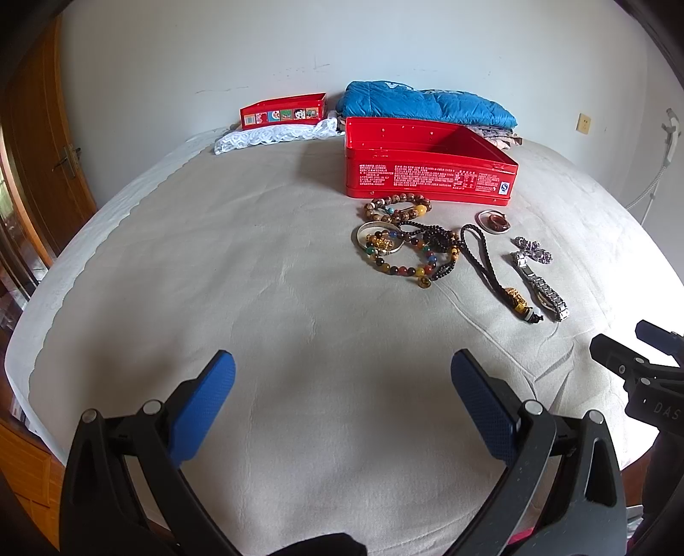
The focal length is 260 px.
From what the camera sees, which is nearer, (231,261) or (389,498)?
(389,498)

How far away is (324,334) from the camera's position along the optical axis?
0.19 m

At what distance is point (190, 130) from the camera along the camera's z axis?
0.78 metres

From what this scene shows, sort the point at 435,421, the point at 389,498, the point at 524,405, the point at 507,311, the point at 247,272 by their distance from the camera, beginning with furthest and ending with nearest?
the point at 247,272
the point at 507,311
the point at 435,421
the point at 389,498
the point at 524,405

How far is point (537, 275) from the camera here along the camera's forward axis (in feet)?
0.76

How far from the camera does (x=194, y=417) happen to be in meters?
0.07

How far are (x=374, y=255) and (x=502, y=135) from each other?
0.63 metres

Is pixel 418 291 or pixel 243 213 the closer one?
pixel 418 291

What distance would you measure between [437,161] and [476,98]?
1.637 feet

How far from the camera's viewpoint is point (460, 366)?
9.8 cm

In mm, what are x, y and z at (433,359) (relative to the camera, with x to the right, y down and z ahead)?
(64, 55, 175)

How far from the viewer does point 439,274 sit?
22.8cm

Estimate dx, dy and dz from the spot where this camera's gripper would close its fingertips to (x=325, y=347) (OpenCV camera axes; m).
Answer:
(-0.013, 0.012, 0.054)

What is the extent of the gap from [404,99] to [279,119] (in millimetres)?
326

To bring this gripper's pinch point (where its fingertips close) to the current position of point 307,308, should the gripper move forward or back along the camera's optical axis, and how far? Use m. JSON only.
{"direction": "forward", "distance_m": 0.079}

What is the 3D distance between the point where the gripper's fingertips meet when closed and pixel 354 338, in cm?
6.0

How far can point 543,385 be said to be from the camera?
5.81 inches

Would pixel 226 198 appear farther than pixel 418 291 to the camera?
Yes

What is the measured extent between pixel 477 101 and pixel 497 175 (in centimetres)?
43.3

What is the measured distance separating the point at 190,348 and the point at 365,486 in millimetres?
164

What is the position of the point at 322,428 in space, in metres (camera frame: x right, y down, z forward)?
(-0.013, 0.091, 0.144)

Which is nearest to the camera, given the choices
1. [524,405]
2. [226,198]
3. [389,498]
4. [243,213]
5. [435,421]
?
[524,405]

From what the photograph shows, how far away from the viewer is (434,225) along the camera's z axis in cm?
27.3

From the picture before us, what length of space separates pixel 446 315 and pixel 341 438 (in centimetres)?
12.5

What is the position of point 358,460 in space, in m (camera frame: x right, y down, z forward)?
(0.009, 0.106, 0.130)

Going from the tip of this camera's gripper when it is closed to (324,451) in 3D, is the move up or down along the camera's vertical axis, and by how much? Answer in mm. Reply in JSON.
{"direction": "down", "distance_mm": 67}

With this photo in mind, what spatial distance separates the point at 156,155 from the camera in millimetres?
837
